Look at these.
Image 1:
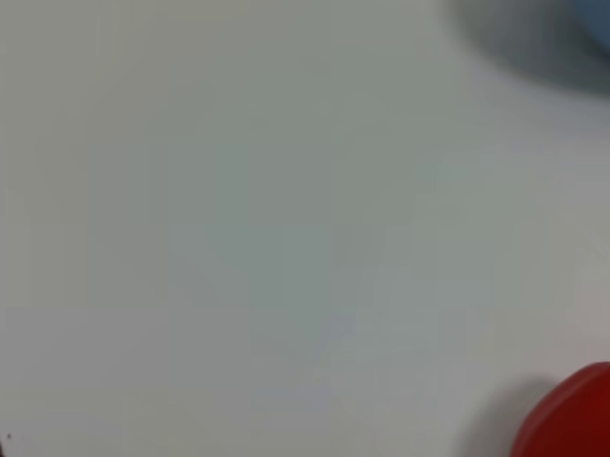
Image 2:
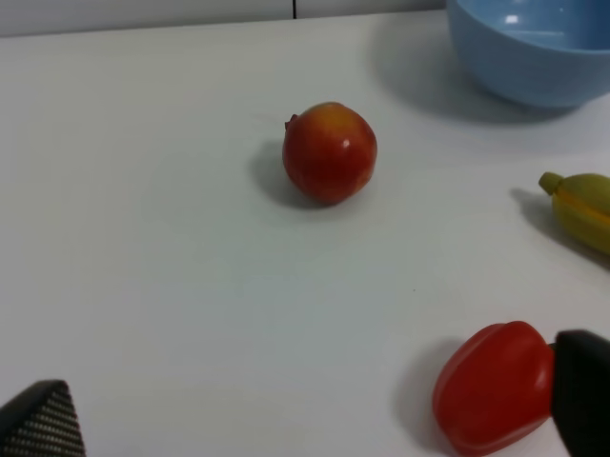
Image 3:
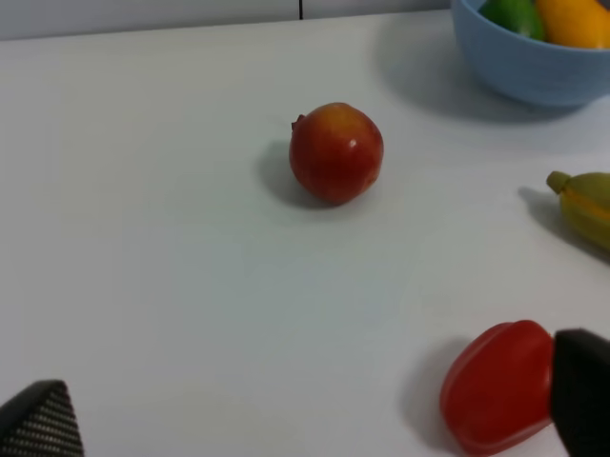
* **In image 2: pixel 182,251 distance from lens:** 0.431 m
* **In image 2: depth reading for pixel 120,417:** 0.349 m
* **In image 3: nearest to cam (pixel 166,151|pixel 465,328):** pixel 465,328
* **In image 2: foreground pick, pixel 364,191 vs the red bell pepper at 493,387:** the red bell pepper at 493,387
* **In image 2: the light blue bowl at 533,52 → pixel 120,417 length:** 0.382 m
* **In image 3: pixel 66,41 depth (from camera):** 0.620 m
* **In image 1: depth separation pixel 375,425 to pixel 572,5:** 0.147 m
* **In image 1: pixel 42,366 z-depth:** 0.384 m
